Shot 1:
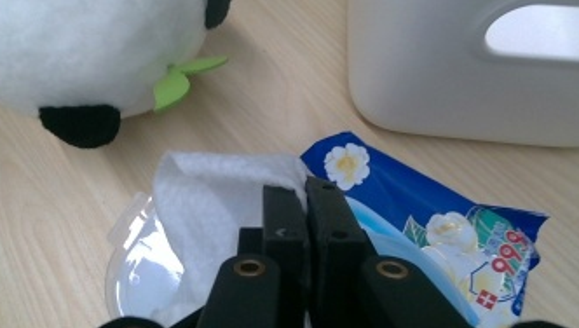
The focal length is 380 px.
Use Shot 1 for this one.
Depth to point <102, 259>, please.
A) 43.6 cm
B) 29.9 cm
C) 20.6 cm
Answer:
C) 20.6 cm
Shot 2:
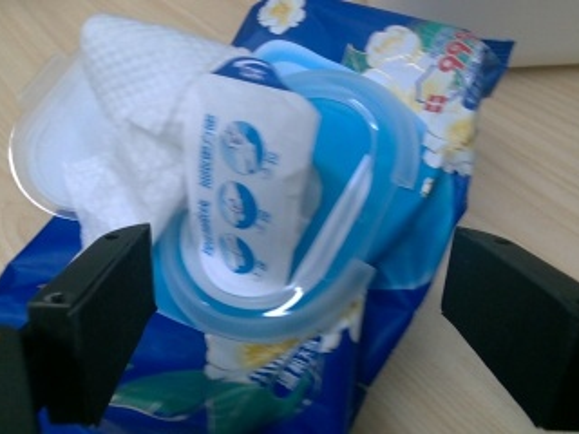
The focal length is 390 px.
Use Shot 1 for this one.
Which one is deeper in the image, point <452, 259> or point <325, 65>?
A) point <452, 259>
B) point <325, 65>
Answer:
B) point <325, 65>
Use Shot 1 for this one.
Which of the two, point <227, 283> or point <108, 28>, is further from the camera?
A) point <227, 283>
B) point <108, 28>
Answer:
B) point <108, 28>
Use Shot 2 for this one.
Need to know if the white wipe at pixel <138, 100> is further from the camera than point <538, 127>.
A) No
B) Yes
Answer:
A) No
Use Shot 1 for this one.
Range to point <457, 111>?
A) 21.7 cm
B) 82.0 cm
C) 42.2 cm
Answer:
A) 21.7 cm
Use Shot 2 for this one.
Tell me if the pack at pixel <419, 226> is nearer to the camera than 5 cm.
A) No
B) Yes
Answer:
A) No
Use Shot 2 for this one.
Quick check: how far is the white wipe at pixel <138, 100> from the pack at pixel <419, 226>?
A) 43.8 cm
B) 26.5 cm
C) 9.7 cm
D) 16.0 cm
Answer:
C) 9.7 cm
